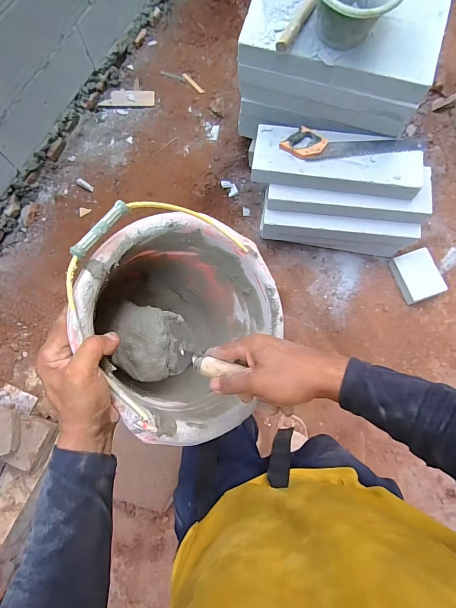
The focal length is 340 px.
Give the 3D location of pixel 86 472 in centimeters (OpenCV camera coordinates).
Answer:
(-14.1, 16.7, 33.6)

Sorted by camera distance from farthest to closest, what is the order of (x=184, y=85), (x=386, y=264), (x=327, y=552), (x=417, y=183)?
(x=184, y=85), (x=386, y=264), (x=417, y=183), (x=327, y=552)

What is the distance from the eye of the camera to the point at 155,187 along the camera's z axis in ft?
4.984

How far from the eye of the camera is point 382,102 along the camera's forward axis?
1103 mm

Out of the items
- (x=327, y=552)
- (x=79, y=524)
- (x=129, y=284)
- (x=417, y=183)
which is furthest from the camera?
(x=417, y=183)

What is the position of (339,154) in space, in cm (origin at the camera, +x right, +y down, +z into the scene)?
(40.0, -53.5, 121.1)

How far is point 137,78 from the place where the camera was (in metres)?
1.666

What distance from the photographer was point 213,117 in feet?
5.269

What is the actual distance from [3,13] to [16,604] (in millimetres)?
1596

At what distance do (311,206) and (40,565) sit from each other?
128.4 centimetres

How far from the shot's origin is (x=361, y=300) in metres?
1.486

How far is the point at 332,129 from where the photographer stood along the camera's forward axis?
1.259m

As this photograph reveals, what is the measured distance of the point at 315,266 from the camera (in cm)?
152.9

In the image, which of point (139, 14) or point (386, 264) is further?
point (139, 14)

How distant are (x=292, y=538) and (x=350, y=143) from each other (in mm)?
1285

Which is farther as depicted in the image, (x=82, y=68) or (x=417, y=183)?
(x=82, y=68)

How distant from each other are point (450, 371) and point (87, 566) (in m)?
1.496

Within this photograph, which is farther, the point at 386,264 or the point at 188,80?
the point at 188,80

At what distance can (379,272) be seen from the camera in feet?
4.932

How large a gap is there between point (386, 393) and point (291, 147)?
44.01 inches

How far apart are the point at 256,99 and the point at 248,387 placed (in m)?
1.232

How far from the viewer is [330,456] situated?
669mm

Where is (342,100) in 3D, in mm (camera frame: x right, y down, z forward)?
(388, -693, 1149)
